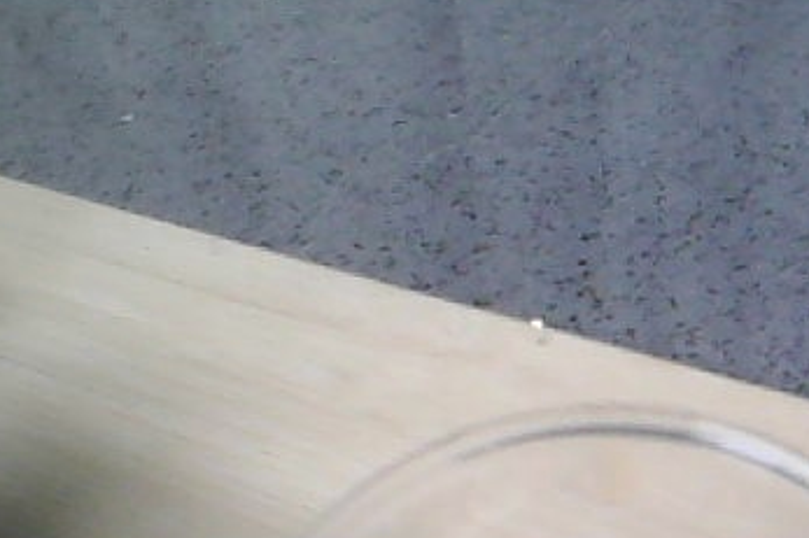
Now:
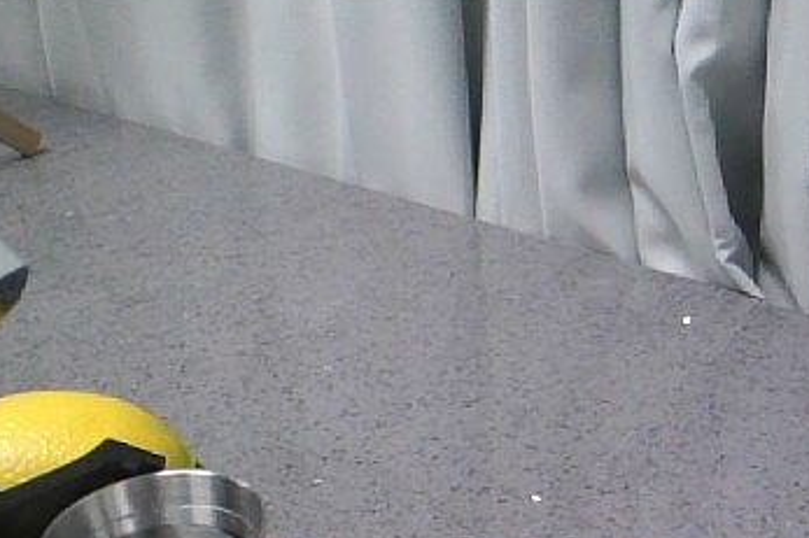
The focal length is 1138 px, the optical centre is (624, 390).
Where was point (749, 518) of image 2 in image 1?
[783, 113]
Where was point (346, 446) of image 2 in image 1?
[177, 77]
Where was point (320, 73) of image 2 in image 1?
out of view
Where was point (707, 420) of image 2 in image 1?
[719, 8]
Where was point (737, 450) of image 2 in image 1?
[765, 38]
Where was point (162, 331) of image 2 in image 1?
out of view
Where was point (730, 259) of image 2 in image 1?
out of view
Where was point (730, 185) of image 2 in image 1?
out of view
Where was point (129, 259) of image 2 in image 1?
out of view
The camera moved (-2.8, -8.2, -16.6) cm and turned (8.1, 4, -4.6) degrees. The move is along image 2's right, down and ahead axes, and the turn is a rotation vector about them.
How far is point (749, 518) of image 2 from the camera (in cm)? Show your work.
Same point in image 1: (783, 113)
Lens distortion: small
Corrected for the turn = (783, 113) rotated by (-8.1, -4, 4.6) degrees = (715, 290)
Shift in y = 290 - 518 = -228 px
Pixels from centre = 290 - 390 = -100 px
Depth = (focal length · move down - pixels from centre · move ahead) / shift = (1138 · (-8.2) - (-100) · (-16.6)) / (-228) = (-9331.6 - 1660) / (-228) = -10991.6 / (-228) = 48.2 cm
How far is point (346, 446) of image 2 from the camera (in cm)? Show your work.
Same point in image 1: (177, 77)
Lens distortion: small
Corrected for the turn = (177, 77) rotated by (-8.1, -4, 4.6) degrees = (119, 200)
Shift in y = 200 - 446 = -246 px
Pixels from centre = 200 - 390 = -190 px
Depth = (focal length · move down - pixels from centre · move ahead) / shift = (1138 · (-8.2) - (-190) · (-16.6)) / (-246) = (-9331.6 - 3154) / (-246) = -12485.6 / (-246) = 50.8 cm
